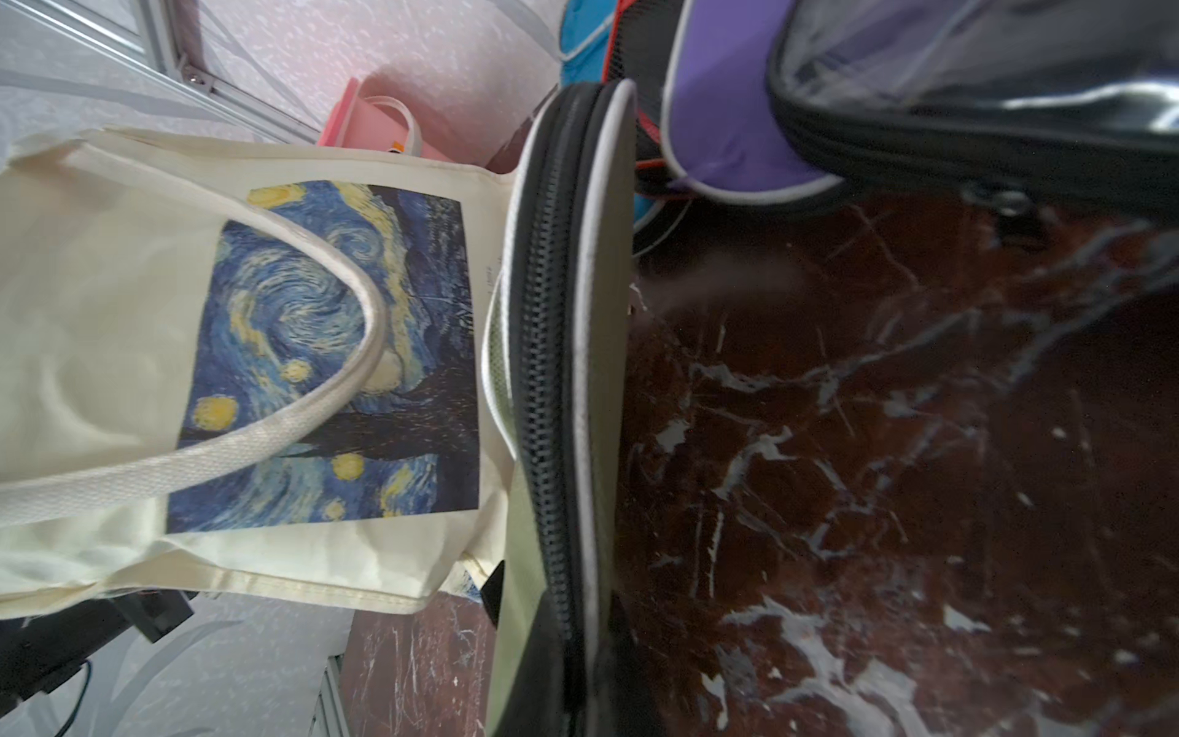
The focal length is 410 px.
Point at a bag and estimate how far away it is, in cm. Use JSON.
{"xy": [329, 492], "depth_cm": 21.0}
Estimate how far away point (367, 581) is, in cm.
23.1
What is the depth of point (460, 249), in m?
0.315
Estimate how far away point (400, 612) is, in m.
0.246
